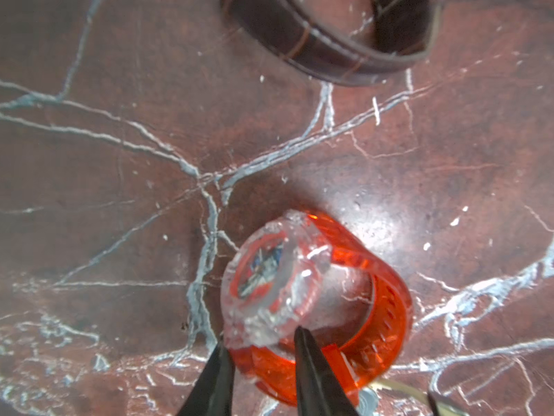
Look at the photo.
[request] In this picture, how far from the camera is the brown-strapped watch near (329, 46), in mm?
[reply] 60 mm
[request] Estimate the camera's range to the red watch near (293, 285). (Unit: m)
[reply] 0.067 m
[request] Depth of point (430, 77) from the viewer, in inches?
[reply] 3.5 in
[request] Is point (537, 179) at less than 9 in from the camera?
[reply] yes
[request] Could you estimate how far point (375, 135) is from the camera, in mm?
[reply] 91 mm
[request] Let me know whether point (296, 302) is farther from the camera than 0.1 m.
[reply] no
